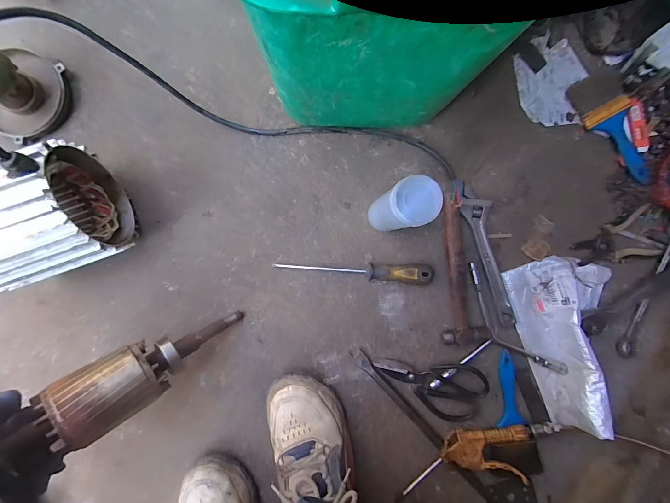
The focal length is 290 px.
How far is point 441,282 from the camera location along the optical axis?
475 mm

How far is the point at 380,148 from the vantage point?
1.573ft

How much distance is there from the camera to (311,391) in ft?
1.40

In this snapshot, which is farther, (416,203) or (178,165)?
(178,165)

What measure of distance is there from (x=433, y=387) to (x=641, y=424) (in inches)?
13.60

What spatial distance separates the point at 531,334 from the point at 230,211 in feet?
1.74

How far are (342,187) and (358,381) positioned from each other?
1.043 ft

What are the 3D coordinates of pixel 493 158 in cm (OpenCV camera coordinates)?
(27.3, -15.9, 49.7)

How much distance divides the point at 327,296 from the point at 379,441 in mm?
254

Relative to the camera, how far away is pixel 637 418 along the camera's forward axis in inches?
18.82

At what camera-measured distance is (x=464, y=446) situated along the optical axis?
44.4 centimetres

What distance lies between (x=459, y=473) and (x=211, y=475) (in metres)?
0.39

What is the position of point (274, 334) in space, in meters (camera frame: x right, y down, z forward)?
(-0.097, 0.133, 0.467)

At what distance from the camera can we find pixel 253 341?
1.527 ft

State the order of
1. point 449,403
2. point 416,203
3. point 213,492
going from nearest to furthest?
point 416,203 → point 213,492 → point 449,403

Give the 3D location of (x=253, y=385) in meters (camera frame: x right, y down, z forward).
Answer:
(-0.130, 0.213, 0.465)

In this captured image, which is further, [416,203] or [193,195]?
[193,195]

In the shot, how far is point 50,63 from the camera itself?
43.7 cm

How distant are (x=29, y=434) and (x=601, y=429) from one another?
2.319 ft

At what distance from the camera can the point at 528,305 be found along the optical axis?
1.603 ft

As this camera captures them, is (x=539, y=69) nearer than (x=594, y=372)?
No

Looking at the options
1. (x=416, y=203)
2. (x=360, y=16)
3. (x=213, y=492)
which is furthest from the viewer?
(x=213, y=492)

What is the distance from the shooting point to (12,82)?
38.8 centimetres
